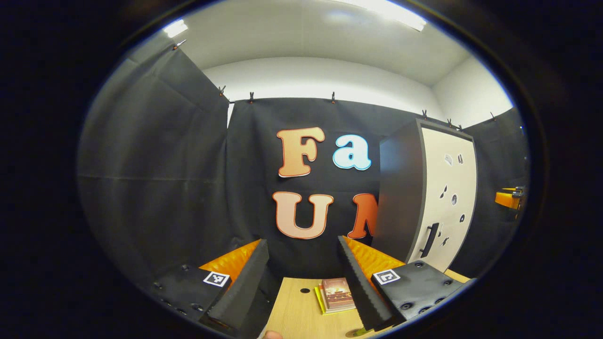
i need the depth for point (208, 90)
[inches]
23 in

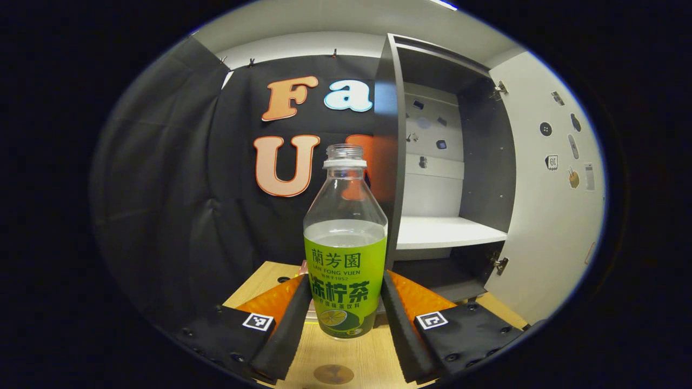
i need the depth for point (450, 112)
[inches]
22 in

